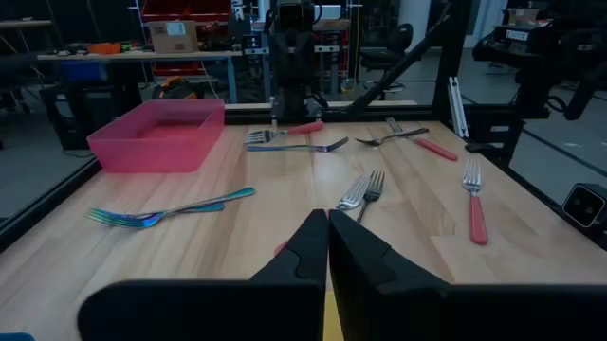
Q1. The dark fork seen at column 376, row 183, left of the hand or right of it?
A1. right

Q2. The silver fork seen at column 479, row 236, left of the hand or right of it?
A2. right

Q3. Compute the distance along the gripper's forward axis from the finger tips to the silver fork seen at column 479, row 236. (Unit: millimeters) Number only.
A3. 234

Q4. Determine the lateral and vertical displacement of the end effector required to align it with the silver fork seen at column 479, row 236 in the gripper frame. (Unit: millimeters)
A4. right: 205 / down: 147

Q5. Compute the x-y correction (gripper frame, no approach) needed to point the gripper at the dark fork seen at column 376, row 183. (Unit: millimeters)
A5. right: 101 / down: 127

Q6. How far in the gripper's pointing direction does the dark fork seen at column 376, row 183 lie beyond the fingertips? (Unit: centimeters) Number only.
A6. 36.1

